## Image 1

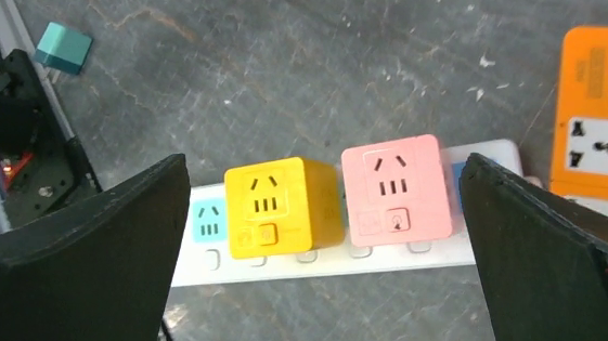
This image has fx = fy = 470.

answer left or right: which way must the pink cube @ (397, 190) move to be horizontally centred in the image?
Left.

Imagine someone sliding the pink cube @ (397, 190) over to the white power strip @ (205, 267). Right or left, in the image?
Left.

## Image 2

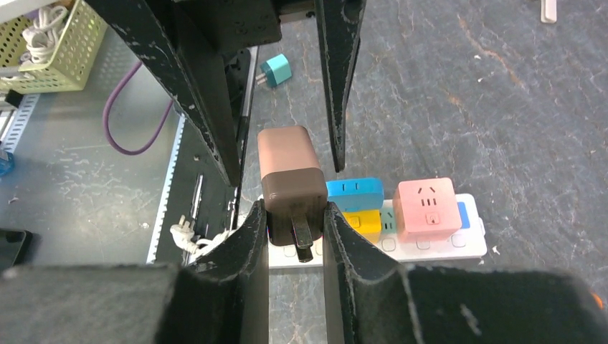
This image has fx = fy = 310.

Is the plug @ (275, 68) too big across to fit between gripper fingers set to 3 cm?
Yes.

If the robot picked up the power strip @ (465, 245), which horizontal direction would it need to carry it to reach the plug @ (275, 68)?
Left.

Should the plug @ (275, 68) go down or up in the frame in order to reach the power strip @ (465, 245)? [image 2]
Down.

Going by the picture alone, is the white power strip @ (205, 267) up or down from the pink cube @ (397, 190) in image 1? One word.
Down.

